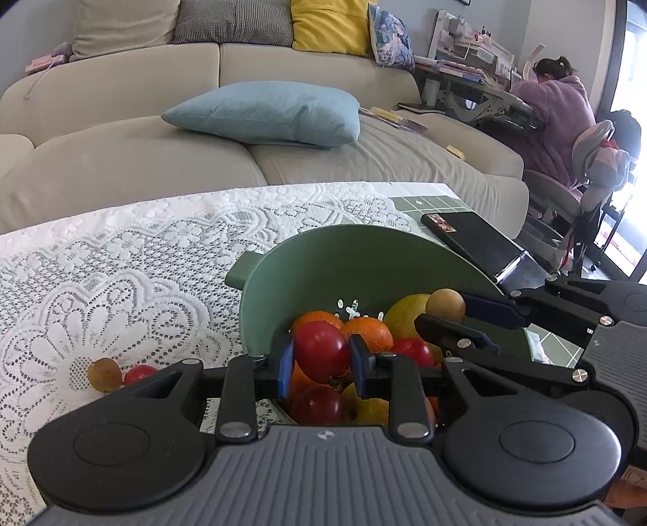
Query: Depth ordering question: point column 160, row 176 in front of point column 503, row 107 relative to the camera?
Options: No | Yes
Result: Yes
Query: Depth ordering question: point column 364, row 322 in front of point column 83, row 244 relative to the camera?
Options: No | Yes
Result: Yes
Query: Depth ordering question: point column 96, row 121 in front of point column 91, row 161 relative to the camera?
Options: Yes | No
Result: No
